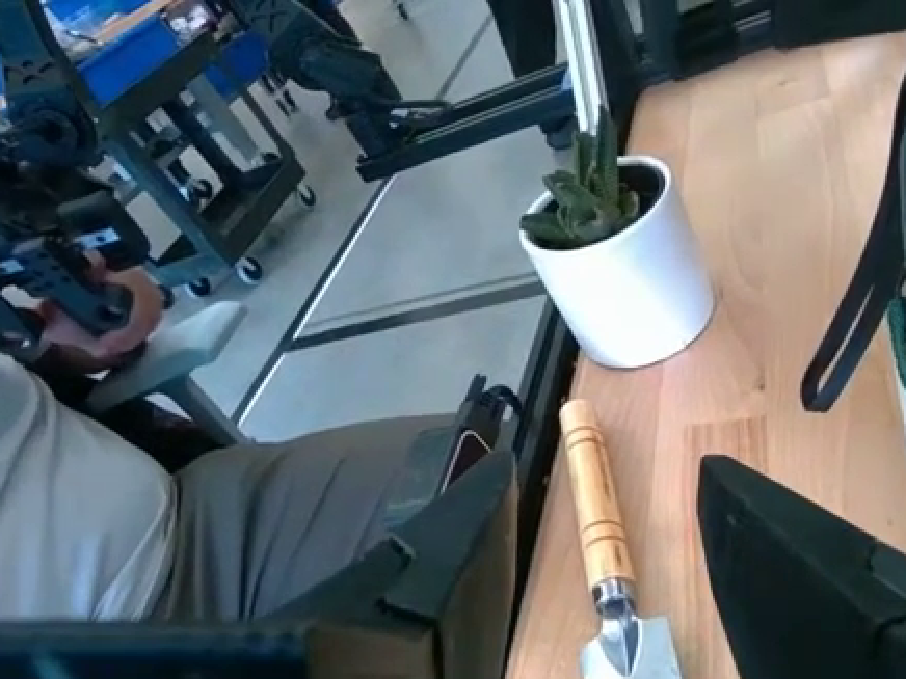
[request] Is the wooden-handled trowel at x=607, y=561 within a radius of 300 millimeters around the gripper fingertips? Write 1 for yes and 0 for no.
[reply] 1
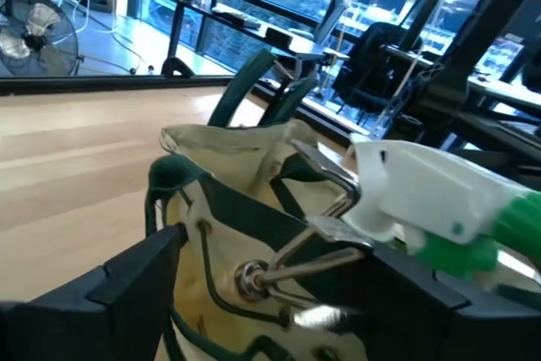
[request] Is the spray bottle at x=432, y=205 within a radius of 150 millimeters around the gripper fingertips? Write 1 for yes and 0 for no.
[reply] 1
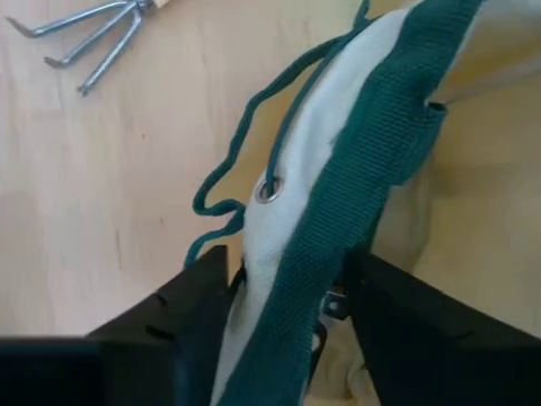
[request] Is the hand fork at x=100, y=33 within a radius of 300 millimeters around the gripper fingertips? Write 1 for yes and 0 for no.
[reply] 1
